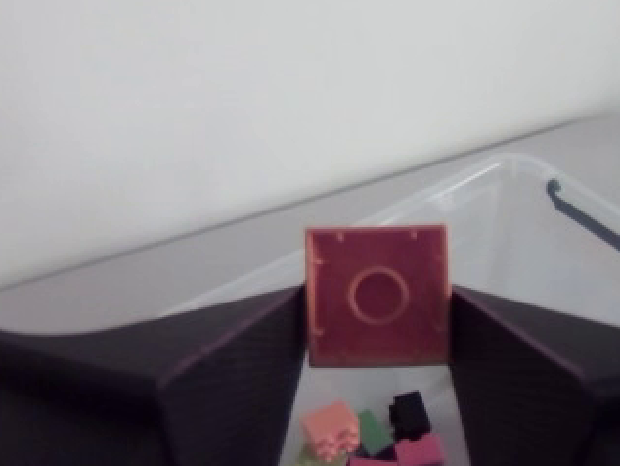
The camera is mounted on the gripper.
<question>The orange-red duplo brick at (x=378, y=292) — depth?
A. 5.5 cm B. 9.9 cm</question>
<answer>B.</answer>
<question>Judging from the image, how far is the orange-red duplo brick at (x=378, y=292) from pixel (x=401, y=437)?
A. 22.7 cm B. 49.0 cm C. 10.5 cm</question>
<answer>A.</answer>
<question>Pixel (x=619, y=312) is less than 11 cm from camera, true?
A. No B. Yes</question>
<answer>A.</answer>
